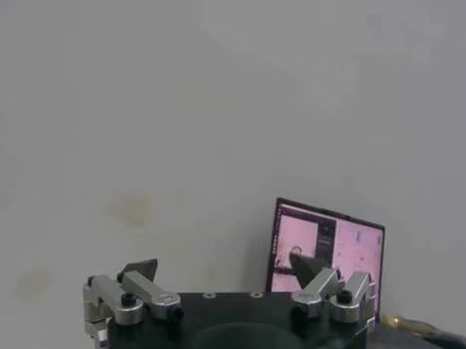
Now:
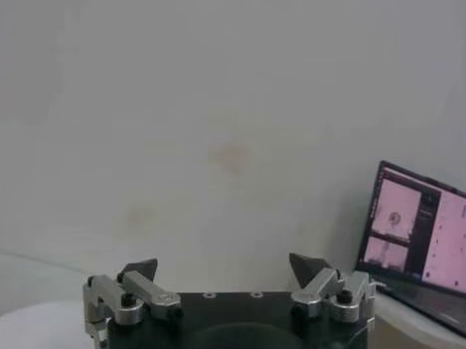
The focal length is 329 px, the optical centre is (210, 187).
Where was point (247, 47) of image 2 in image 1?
[139, 96]
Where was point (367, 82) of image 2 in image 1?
[260, 122]
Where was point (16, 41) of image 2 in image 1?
out of view
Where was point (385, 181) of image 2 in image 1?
[283, 217]
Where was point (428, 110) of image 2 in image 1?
[318, 145]
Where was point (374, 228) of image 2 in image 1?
[277, 263]
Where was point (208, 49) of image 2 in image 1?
[98, 100]
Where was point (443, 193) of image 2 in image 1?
[338, 221]
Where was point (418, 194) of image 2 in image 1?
[315, 225]
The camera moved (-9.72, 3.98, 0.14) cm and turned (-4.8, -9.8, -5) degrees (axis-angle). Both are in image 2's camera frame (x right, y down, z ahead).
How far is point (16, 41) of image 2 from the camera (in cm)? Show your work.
Same point in image 1: out of view, so can't triangulate
Depth ≈ 64.9 cm
